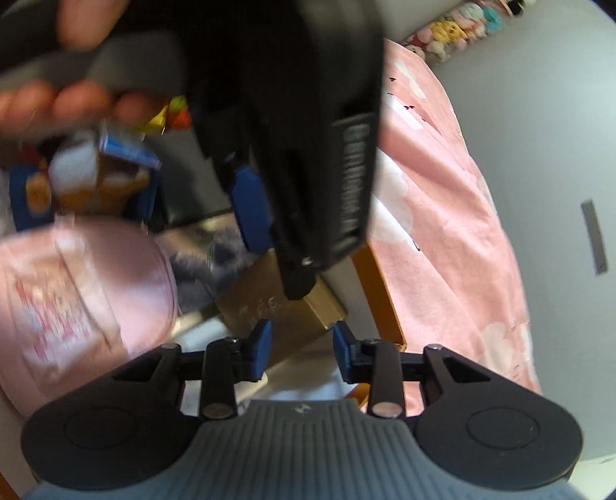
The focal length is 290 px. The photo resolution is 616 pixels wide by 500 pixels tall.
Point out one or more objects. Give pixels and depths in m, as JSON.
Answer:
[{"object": "pink pouch", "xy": [77, 300], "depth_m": 0.106}, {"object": "plush toy", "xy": [96, 180], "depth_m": 0.114}, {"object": "gold box", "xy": [269, 304], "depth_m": 0.163}]

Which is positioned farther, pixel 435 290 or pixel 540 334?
pixel 540 334

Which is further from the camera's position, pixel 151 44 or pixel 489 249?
pixel 489 249

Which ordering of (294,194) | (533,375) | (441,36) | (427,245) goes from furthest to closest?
(441,36), (533,375), (427,245), (294,194)

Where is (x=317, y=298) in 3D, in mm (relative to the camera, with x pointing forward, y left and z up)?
(159, -8, -20)

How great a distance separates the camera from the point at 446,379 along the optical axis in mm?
64

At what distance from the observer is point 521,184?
127.8cm

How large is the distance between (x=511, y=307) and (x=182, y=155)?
1.549 ft

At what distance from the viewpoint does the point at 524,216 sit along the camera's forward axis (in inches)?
51.51

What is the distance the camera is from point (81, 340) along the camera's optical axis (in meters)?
0.101

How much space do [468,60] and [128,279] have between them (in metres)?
2.050

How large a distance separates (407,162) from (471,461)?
1.112 feet

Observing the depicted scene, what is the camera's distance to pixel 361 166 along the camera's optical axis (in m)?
0.063

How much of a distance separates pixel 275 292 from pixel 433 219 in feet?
0.748

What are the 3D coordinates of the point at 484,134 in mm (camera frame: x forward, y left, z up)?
(1369, -1093, 772)

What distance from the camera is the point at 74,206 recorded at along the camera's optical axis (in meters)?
0.112

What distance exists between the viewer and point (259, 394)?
0.177 metres

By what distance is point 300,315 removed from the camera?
15.5cm
